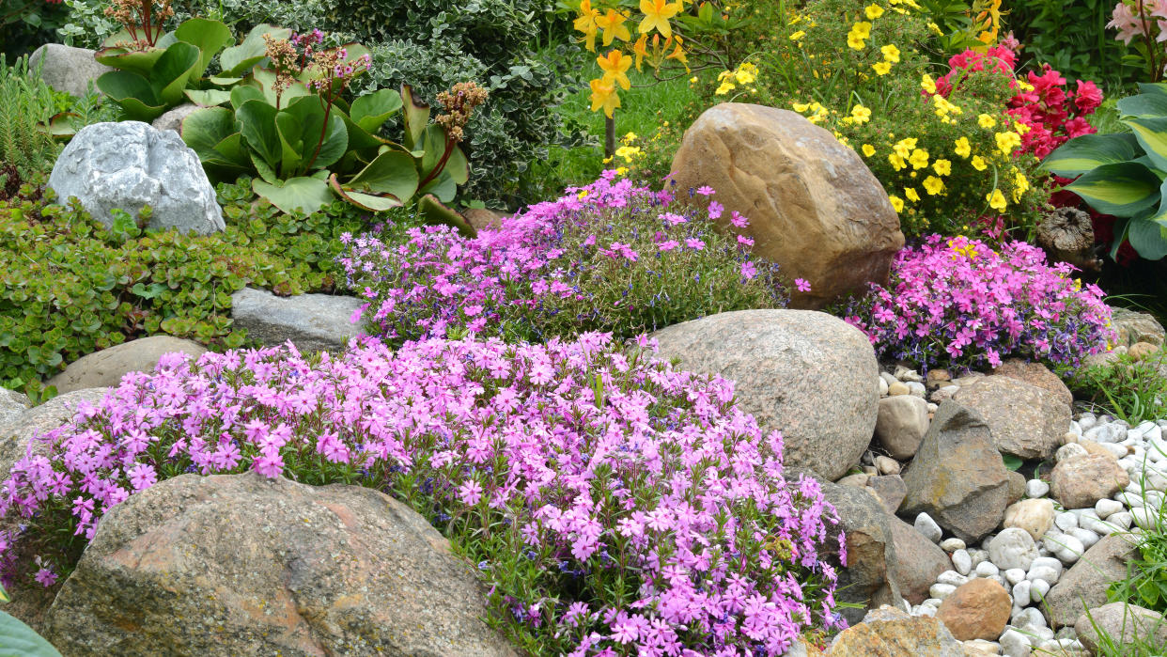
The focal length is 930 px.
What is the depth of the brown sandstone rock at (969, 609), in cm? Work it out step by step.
Endpoints: (936, 613), (1010, 613)
True size ≈ 24.0 cm
Size in the image = 1010 - 936 = 74 px
Depth = focal length · true size / size in the image = 930 · 24.0 / 74 = 301.6 cm
